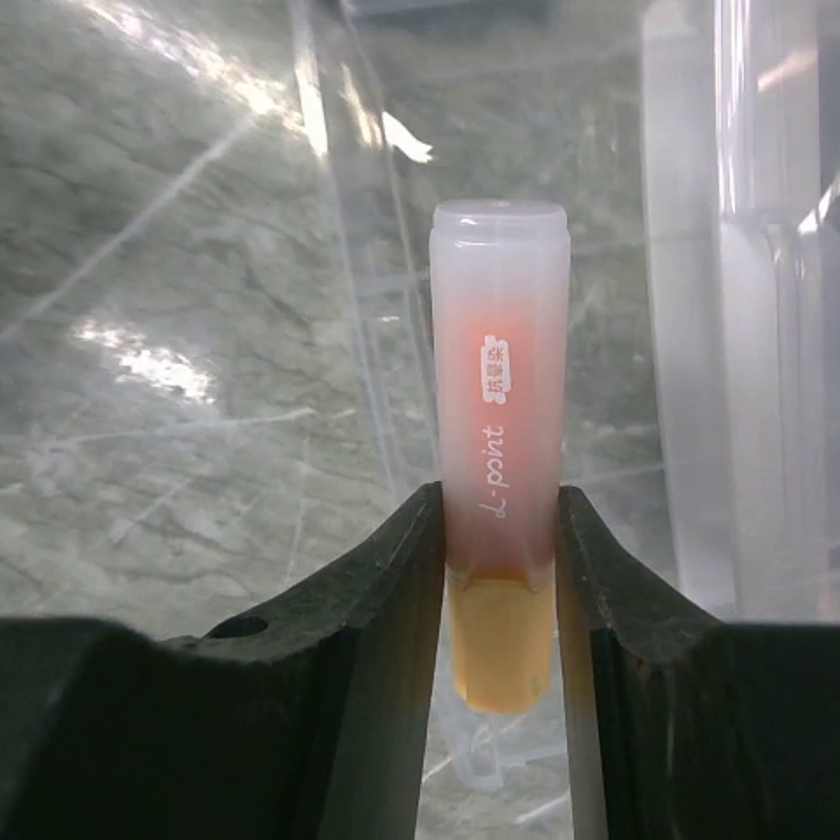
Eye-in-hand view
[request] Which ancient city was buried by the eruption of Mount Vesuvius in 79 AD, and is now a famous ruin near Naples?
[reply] Pompeii was buried by the eruption of Mount Vesuvius in 79 AD.
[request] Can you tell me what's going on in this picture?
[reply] A dark two-fingered gripper is holding a small translucent pink and white item with an orange-yellow end, above clear plastic and a marbled grey-green surface.
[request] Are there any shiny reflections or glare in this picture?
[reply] Yes, several bright glare spots
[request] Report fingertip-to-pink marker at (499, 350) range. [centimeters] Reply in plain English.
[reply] It measures 4.1 cm.
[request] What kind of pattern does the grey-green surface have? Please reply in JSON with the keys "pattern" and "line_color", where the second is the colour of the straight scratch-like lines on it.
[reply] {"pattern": "marbled", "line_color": "white"}
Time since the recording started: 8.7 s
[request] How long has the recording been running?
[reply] The recording has been running for 8.7 seconds.
